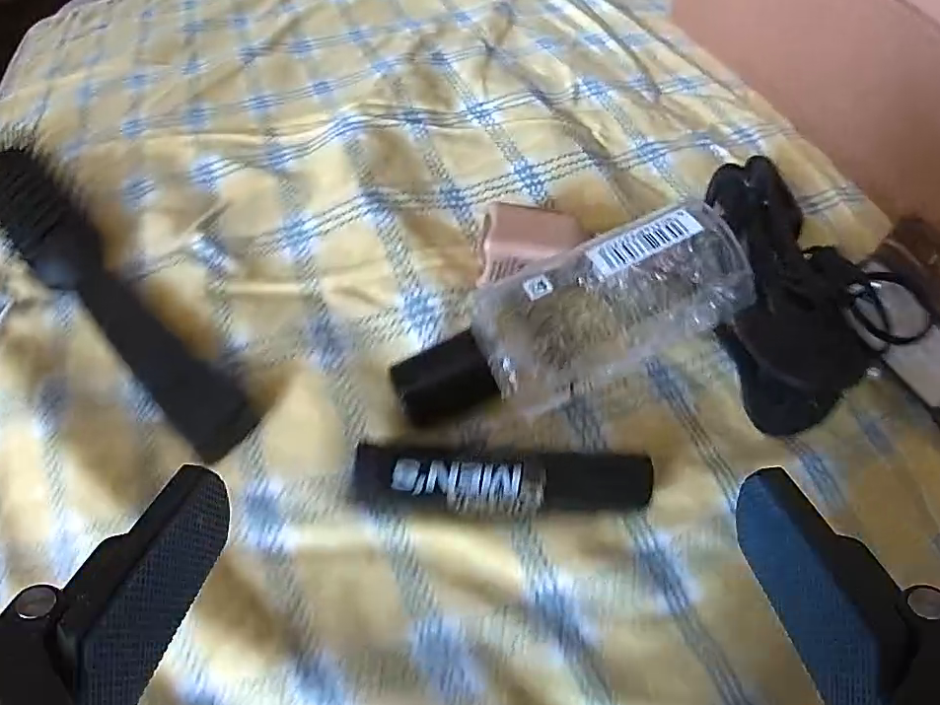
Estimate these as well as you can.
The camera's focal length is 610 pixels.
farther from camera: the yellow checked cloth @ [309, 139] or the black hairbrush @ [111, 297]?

the yellow checked cloth

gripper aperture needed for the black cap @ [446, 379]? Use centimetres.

2.4 centimetres

